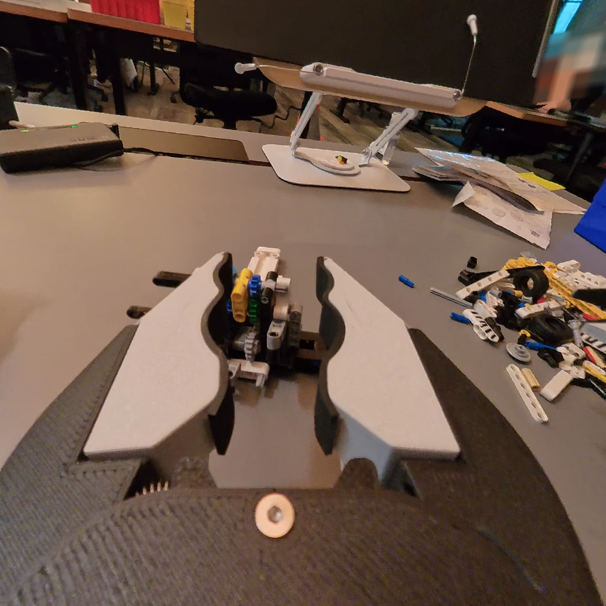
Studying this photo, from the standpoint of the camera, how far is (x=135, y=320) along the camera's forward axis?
0.223m

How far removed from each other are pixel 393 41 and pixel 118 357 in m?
0.477

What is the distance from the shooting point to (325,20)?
14.28 inches

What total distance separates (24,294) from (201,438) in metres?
0.235

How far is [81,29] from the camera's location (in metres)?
1.318

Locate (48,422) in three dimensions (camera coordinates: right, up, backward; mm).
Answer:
(-53, -24, -65)

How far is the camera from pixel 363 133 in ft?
12.934

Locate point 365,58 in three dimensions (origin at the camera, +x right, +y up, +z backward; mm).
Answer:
(71, 292, -388)

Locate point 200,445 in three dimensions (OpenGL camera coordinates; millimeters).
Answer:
(-22, -29, -68)

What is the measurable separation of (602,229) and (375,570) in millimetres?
640

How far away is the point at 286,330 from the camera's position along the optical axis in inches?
7.54

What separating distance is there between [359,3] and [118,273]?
0.399 meters

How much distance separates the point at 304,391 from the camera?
8.41 inches

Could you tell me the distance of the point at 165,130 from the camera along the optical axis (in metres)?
0.535

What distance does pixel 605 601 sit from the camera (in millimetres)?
169

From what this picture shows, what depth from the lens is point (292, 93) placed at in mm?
4110

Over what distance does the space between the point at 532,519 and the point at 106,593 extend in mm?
64

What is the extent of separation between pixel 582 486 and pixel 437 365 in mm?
202
